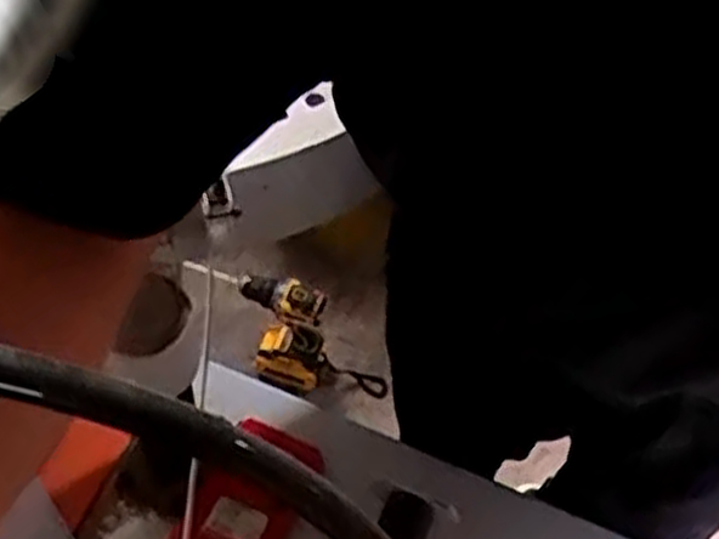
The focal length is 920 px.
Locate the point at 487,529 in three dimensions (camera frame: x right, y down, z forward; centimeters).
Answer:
(12.5, 25.5, 91.2)

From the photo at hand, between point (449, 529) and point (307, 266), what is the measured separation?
768mm

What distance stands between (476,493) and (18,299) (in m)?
0.657

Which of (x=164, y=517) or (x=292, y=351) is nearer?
(x=164, y=517)

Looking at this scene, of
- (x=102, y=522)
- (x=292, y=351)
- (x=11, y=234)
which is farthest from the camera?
(x=292, y=351)

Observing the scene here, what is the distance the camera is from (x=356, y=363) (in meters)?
1.721

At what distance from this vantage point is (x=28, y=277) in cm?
36.2

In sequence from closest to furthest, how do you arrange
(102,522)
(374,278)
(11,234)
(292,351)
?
1. (11,234)
2. (102,522)
3. (292,351)
4. (374,278)

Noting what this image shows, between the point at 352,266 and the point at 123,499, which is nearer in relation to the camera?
the point at 123,499

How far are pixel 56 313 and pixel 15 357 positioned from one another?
241mm

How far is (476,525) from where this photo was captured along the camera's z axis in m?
0.910

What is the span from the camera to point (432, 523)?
879 millimetres

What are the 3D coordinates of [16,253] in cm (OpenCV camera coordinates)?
(-13.4, -0.6, 35.4)

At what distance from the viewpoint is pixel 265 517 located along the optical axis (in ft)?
2.972

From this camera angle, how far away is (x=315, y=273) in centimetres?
162.4

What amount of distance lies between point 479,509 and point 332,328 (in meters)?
0.783

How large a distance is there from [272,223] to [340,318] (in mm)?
995

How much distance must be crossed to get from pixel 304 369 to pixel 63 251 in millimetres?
1242

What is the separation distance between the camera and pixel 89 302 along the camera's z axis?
1.267 feet

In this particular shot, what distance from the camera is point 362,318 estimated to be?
1.724 m

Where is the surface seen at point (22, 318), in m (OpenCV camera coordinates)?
(-0.137, 0.020, 0.368)

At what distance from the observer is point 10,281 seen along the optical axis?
0.358 m

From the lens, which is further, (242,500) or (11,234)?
(242,500)
